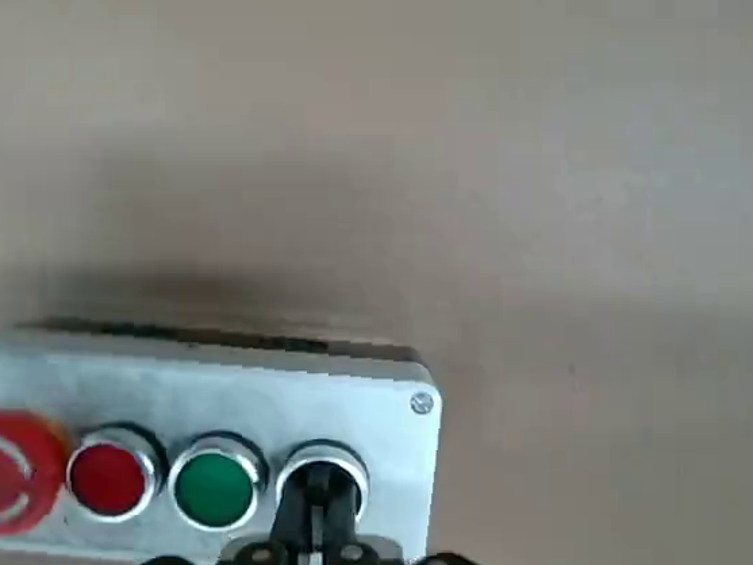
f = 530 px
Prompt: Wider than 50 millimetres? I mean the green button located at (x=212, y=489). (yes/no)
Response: no

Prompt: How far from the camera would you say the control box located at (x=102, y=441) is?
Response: 15.6 centimetres.

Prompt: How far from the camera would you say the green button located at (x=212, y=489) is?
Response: The depth is 15.8 centimetres.

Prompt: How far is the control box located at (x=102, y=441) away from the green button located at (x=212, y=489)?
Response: Just about 3.6 centimetres.

